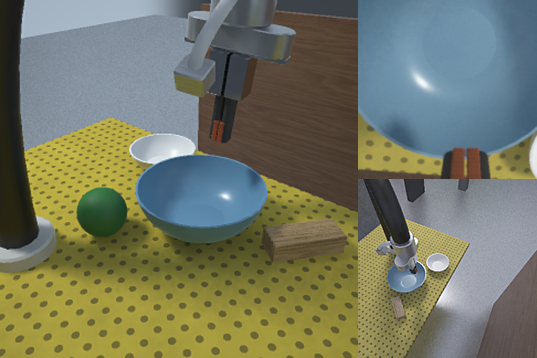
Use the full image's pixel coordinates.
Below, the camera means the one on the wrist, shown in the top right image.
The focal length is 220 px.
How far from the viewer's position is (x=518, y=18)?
19.0cm

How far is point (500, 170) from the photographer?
0.283 m

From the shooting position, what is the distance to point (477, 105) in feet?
0.733

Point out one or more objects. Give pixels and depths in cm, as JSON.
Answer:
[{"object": "bowl", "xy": [458, 37], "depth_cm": 20.7}]

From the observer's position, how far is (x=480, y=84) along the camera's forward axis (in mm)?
226

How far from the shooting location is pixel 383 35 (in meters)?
0.189
